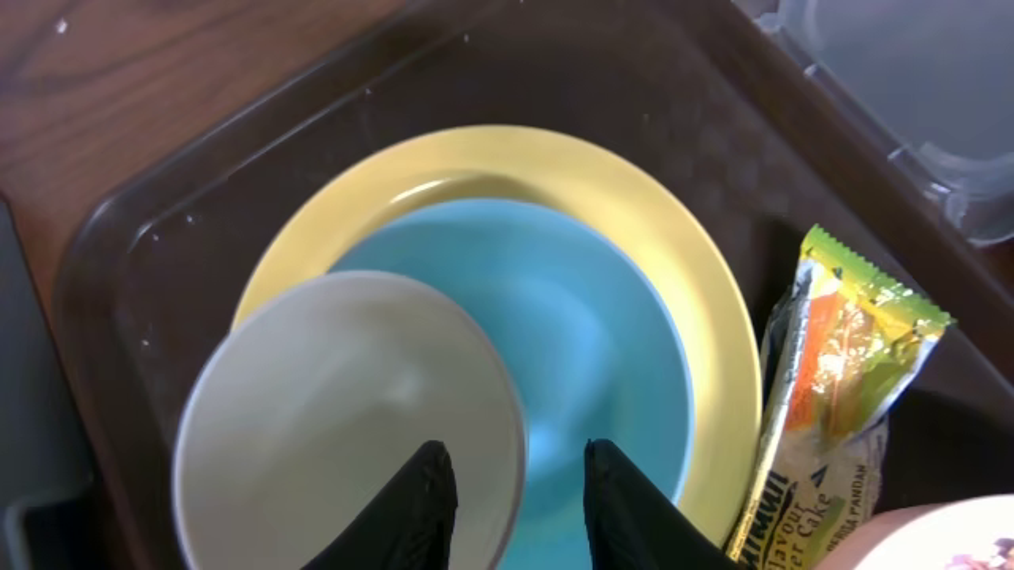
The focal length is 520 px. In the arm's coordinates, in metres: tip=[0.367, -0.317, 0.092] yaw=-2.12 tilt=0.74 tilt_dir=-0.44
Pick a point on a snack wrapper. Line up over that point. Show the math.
Snack wrapper: at (853, 333)
Spot straight below the gripper: (532, 450)
Error right in the picture ~ 0.108 m
Error up in the picture ~ 0.039 m
Picture right, in the arm's axes = (cos(yaw), sin(yaw)) = (cos(-2.12), sin(-2.12)) = (-0.522, -0.853)
Picture up, in the arm's axes = (-sin(yaw), cos(yaw)) = (0.853, -0.522)
Move = error right * picture right + error up * picture up = 0.108 * (-0.522, -0.853) + 0.039 * (0.853, -0.522) = (-0.023, -0.112) m
Goal = tip + move = (0.367, -0.317) + (-0.023, -0.112) = (0.344, -0.429) m
Length of the move = sqrt((-0.023)**2 + (-0.112)**2) = 0.114 m
Lined up to begin with (within 0.02 m)? 0.114 >= 0.02, so no
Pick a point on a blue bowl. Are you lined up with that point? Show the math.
Blue bowl: at (504, 239)
Spot straight below the gripper: (532, 450)
Error right in the picture ~ -0.006 m
Error up in the picture ~ 0.065 m
Picture right, in the arm's axes = (cos(yaw), sin(yaw)) = (cos(-2.12), sin(-2.12)) = (-0.522, -0.853)
Picture up, in the arm's axes = (-sin(yaw), cos(yaw)) = (0.853, -0.522)
Move = error right * picture right + error up * picture up = -0.006 * (-0.522, -0.853) + 0.065 * (0.853, -0.522) = (0.059, -0.029) m
Goal = tip + move = (0.367, -0.317) + (0.059, -0.029) = (0.426, -0.346) m
Length of the move = sqrt(0.059**2 + (-0.029)**2) = 0.066 m
Lined up (within 0.02 m)? 0.066 >= 0.02, so no
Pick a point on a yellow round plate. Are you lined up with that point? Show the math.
Yellow round plate: at (518, 163)
Spot straight below the gripper: (532, 450)
Error right in the picture ~ -0.004 m
Error up in the picture ~ 0.106 m
Picture right, in the arm's axes = (cos(yaw), sin(yaw)) = (cos(-2.12), sin(-2.12)) = (-0.522, -0.853)
Picture up, in the arm's axes = (-sin(yaw), cos(yaw)) = (0.853, -0.522)
Move = error right * picture right + error up * picture up = -0.004 * (-0.522, -0.853) + 0.106 * (0.853, -0.522) = (0.093, -0.052) m
Goal = tip + move = (0.367, -0.317) + (0.093, -0.052) = (0.460, -0.369) m
Length of the move = sqrt(0.093**2 + (-0.052)**2) = 0.107 m
Lined up (within 0.02 m)? 0.107 >= 0.02, so no
